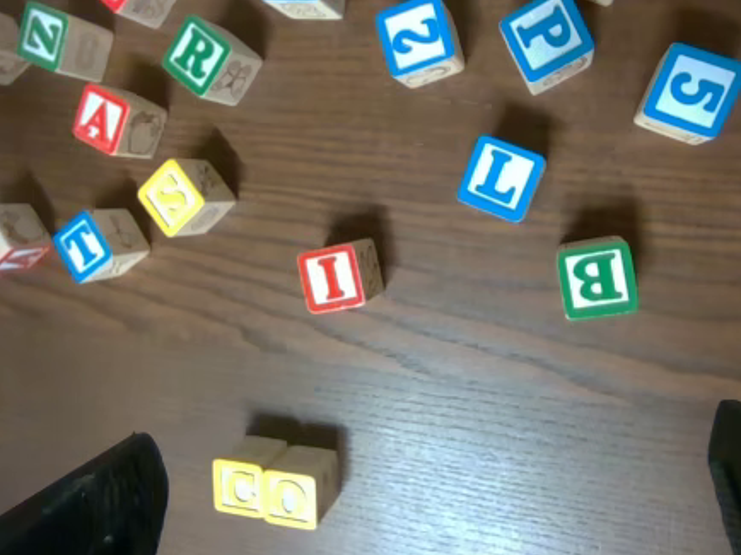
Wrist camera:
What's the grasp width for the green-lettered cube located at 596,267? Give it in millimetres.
Roughly 30 millimetres.

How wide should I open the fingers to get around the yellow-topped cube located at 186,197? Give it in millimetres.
Roughly 39 millimetres.

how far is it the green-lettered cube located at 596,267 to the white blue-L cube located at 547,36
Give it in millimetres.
Roughly 97 millimetres.

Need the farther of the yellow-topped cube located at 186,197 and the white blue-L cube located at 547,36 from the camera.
The yellow-topped cube.

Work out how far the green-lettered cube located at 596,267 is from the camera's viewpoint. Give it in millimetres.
Roughly 231 millimetres.

